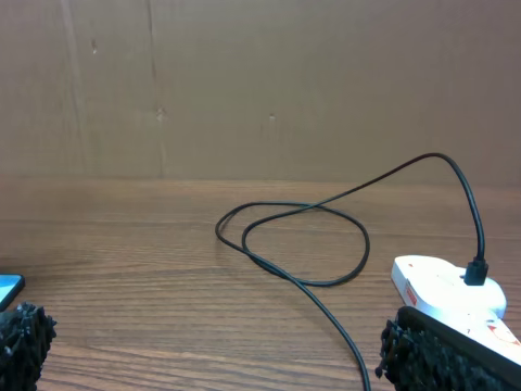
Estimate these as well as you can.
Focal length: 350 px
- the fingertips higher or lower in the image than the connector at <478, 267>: lower
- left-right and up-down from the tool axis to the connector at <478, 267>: right: 20.5 centimeters and down: 9.9 centimeters
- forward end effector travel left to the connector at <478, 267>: 16.1 centimeters
